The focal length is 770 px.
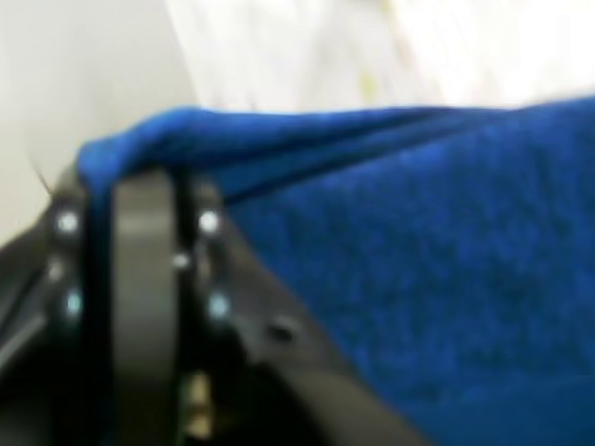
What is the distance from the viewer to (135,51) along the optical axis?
50.3 centimetres

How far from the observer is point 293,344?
0.284 feet

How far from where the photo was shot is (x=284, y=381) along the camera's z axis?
0.079 meters

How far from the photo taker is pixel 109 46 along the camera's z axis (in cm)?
51.5

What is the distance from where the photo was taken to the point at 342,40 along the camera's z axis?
1.474ft

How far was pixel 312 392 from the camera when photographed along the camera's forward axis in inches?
3.09

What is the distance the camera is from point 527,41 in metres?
0.405

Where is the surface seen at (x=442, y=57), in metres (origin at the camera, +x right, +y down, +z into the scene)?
(0.069, -0.084, 0.422)

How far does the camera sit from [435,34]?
426 mm

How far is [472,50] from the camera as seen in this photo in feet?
1.364
